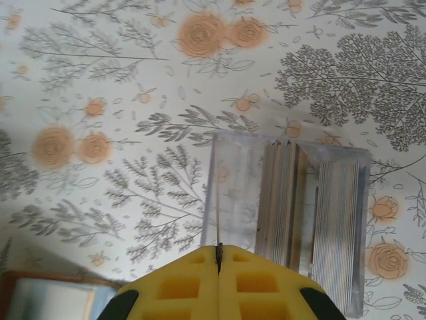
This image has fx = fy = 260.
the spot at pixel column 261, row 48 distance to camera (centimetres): 23.1
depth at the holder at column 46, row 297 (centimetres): 21.2
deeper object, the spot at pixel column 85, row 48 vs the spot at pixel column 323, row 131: spot at pixel column 85, row 48
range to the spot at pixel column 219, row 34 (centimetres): 23.7
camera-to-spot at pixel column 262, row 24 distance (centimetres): 23.4
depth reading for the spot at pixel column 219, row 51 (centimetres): 23.5
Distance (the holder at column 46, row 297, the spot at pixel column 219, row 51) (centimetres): 25.6
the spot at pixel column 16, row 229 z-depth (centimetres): 23.4
